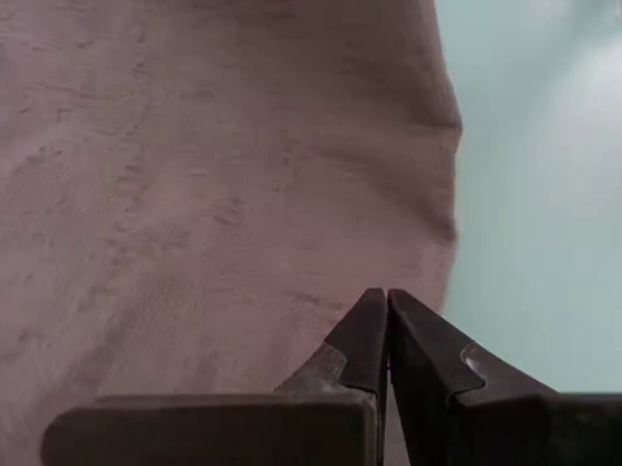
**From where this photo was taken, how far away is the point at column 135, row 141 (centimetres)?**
approximately 17.3 cm

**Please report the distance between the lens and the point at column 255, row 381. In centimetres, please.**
approximately 12.4 cm

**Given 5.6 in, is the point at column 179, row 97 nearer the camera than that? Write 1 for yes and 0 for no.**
0

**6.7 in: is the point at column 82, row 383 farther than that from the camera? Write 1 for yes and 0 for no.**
0

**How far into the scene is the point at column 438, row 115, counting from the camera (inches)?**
approximately 7.5 in

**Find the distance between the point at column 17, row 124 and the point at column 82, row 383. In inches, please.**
approximately 4.2 in

